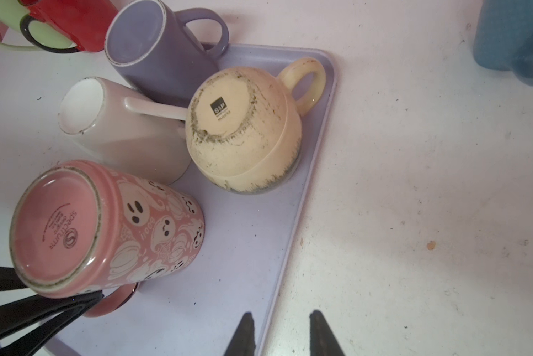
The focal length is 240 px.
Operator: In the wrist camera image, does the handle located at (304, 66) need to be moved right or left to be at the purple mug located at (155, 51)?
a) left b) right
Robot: a)
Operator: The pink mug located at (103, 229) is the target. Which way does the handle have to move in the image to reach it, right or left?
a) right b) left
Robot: b)
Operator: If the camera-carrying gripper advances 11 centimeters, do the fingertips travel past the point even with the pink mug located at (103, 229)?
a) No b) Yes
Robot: b)
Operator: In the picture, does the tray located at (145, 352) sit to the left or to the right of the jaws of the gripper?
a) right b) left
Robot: b)
